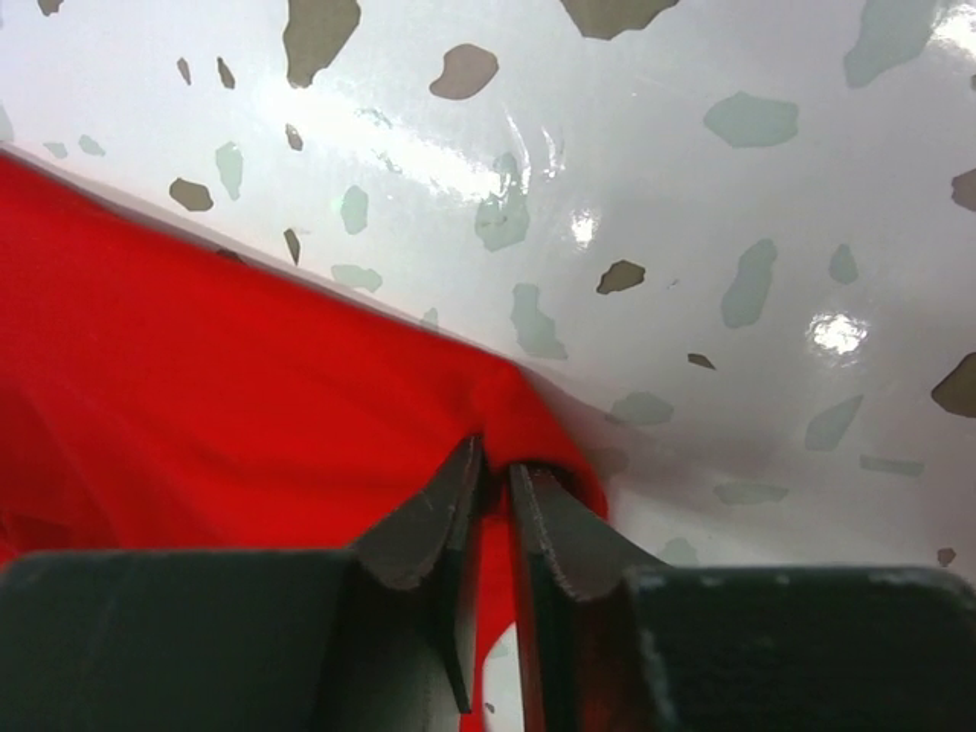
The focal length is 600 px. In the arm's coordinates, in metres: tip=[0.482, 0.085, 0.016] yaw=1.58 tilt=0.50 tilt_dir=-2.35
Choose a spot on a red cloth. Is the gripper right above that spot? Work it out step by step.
Red cloth: at (194, 400)
Going straight down, the gripper lands at: (494, 447)
Offset right in the image ≈ -0.099 m
Offset up in the image ≈ -0.009 m, after correcting for the viewing angle (in raw pixels, the point is above the landing spot)
Image right, in the arm's axes = (cos(yaw), sin(yaw)) = (cos(1.58), sin(1.58)) = (-0.009, 1.000)
Image up, in the arm's axes = (-sin(yaw), cos(yaw)) = (-1.000, -0.009)
Move = offset right · image right + offset up · image up = -0.099 · (-0.009, 1.000) + (-0.009) · (-1.000, -0.009) = (0.010, -0.099) m
Goal = tip + move = (0.482, 0.085) + (0.010, -0.099) = (0.492, -0.014) m
Distance to move = √(0.010² + (-0.099)²) = 0.100 m
Lined up (within 0.02 m)? 0.100 ≥ 0.02, so no
